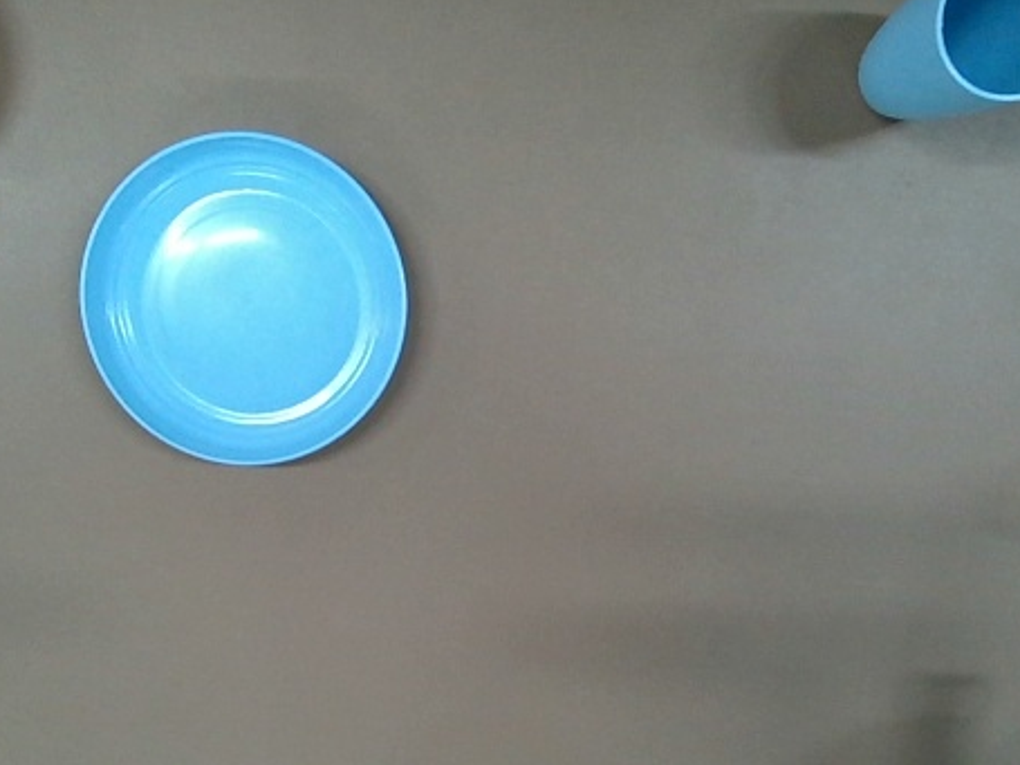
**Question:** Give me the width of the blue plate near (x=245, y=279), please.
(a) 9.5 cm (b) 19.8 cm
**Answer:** (b)

